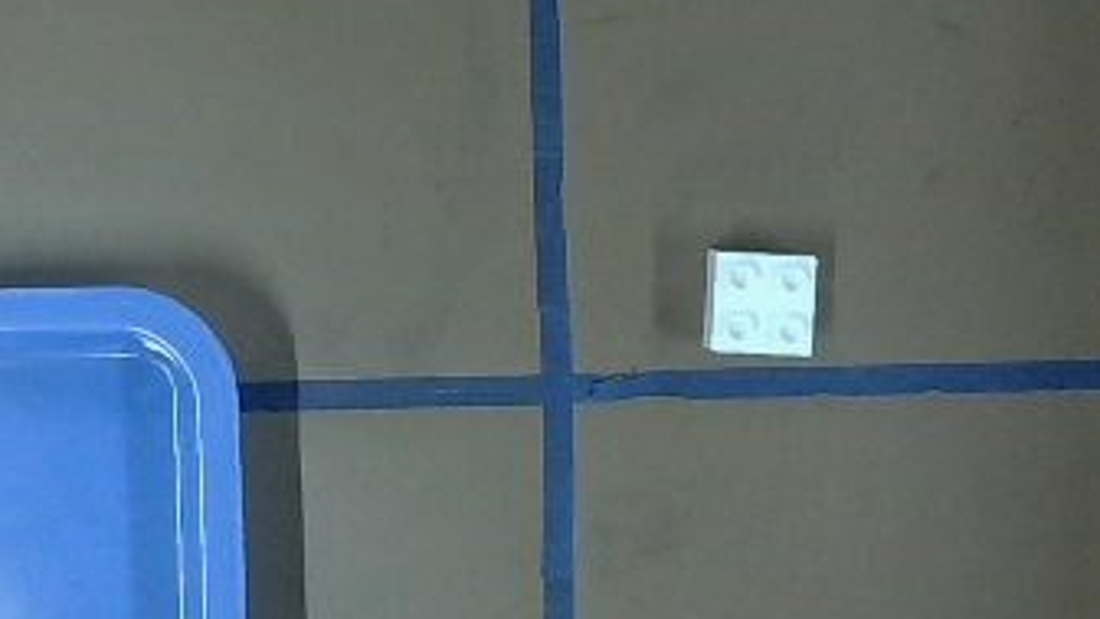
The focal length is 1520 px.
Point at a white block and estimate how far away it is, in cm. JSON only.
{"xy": [764, 296], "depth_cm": 47.7}
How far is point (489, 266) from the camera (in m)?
0.496
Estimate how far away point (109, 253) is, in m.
0.499
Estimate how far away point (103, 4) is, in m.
0.495
